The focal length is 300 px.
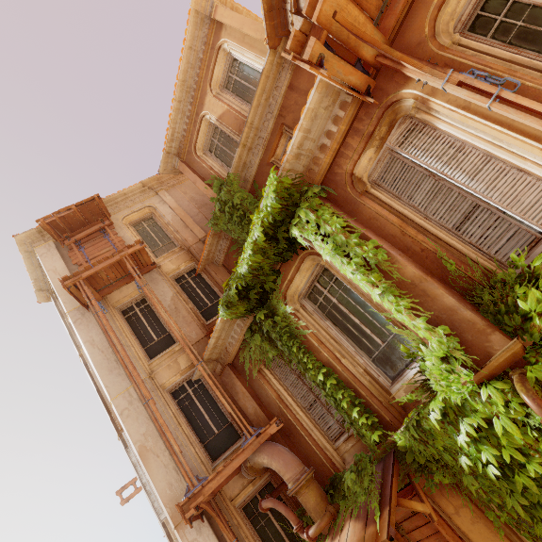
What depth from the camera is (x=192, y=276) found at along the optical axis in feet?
40.6

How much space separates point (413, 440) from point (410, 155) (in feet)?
15.1

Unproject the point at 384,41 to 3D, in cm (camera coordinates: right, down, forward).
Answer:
(164, -332, 440)

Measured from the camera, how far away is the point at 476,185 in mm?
4163

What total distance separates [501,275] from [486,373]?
136 centimetres

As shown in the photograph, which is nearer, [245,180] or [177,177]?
[245,180]

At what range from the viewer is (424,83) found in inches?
165

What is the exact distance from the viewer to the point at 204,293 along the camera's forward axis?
11901 mm

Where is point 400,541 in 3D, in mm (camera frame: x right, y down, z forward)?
(2565, 5372, 5769)

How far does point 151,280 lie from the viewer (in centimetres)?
1177

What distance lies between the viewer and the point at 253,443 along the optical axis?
23.2 ft

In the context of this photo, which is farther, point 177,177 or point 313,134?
point 177,177

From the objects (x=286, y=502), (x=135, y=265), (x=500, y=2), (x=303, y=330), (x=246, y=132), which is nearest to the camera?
(x=500, y=2)

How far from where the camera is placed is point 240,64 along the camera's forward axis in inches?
404

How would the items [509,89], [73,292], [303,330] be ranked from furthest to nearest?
[73,292], [303,330], [509,89]

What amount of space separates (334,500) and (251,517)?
3.12 metres

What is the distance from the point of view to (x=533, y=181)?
3.86 metres

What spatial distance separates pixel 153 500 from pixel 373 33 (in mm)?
12713

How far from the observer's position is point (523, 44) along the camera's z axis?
12.8ft

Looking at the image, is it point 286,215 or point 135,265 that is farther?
point 135,265

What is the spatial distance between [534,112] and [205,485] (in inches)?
340

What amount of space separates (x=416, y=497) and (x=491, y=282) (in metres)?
4.08

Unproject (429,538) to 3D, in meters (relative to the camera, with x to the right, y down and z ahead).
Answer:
(2.98, 5.04, 5.46)
